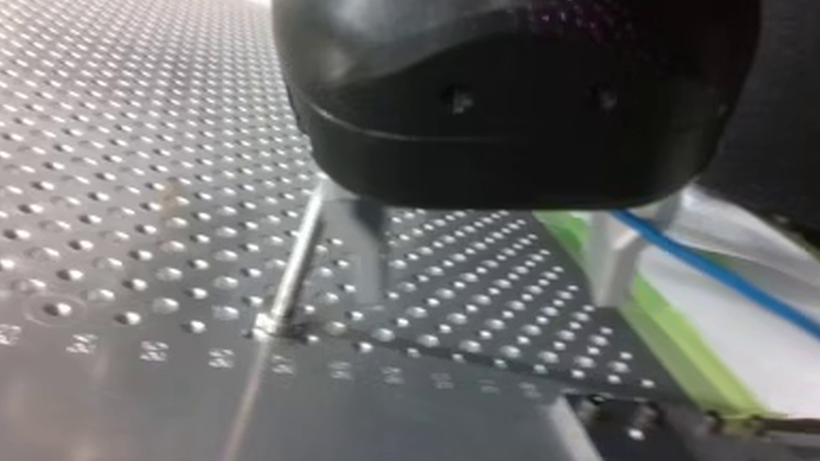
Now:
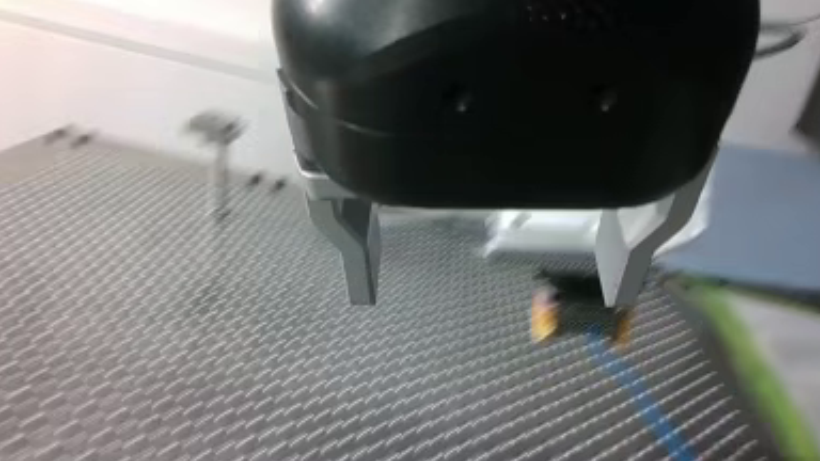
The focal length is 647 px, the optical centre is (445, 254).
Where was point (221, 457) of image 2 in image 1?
out of view
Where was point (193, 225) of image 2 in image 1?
out of view
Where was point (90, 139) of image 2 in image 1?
out of view
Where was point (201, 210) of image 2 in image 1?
out of view
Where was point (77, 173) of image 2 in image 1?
out of view
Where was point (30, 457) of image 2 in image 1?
out of view
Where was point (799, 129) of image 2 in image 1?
out of view
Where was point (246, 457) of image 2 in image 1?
out of view
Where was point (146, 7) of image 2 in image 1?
out of view
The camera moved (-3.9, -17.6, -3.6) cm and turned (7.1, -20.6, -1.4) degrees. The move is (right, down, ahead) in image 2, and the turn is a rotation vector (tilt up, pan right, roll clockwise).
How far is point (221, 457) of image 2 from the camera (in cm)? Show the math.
Same point in image 1: out of view, so can't triangulate
Depth by eye ≈ 39.3 cm
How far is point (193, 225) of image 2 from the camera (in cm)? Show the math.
Same point in image 1: out of view, so can't triangulate
Depth by eye ≈ 66.5 cm
